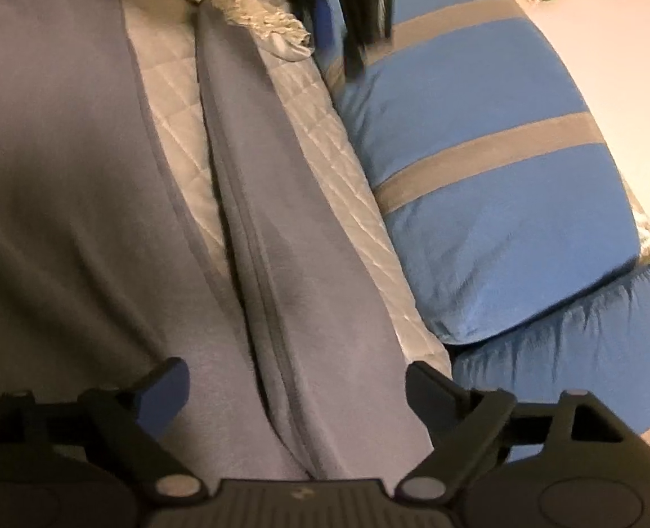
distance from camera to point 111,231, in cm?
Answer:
17.4 cm
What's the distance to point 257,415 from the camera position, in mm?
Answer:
179 mm
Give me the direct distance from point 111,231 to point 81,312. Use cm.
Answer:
4.7 cm
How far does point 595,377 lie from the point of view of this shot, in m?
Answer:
0.361 m
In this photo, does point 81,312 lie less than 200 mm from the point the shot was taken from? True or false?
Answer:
true
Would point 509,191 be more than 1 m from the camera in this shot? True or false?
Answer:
false
